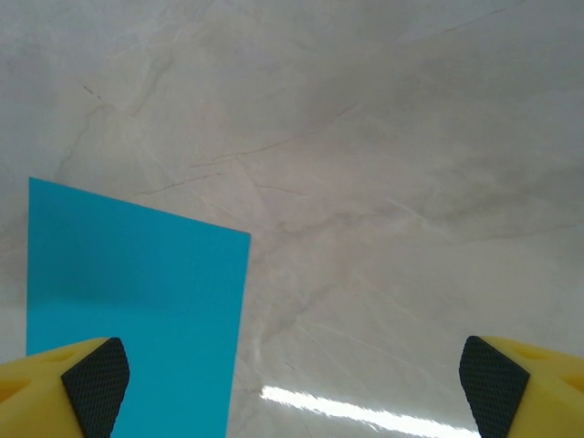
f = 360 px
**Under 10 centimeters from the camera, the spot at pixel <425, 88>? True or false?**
False

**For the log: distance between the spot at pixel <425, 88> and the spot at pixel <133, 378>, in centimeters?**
23 centimeters

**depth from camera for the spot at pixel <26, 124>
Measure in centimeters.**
25 centimeters

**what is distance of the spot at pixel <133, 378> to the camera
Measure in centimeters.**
22 centimeters

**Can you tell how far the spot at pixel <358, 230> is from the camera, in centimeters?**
15 centimeters

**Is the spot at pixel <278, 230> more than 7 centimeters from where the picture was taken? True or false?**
True

